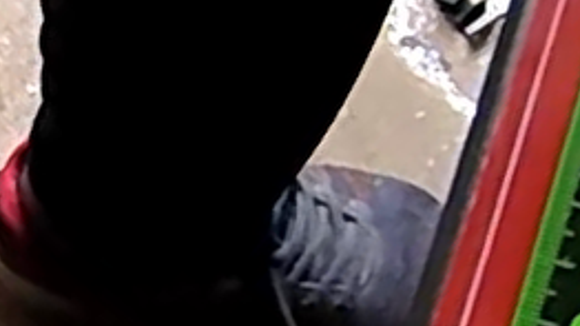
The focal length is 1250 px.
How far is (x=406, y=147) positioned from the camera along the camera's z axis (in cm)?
69.9

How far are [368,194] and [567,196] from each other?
1.464 ft

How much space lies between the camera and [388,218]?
634 mm

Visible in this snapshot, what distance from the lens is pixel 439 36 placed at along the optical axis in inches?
28.63

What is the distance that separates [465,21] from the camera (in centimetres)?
73.5

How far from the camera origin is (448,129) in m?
0.70

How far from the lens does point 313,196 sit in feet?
2.01

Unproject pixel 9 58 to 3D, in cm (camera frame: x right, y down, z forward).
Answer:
(-16.3, -6.1, 73.0)

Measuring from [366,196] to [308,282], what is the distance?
7.0 cm

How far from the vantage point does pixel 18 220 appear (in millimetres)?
588

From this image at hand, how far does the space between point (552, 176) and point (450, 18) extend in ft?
1.79

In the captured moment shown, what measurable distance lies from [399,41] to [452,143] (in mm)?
70

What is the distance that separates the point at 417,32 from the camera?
72.8 centimetres

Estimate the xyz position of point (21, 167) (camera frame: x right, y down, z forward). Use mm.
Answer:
(-128, 2, 594)

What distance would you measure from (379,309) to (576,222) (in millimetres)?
414

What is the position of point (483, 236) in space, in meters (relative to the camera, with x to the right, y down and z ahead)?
(0.030, 0.011, 0.193)

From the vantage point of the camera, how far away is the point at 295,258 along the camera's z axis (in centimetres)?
58.5
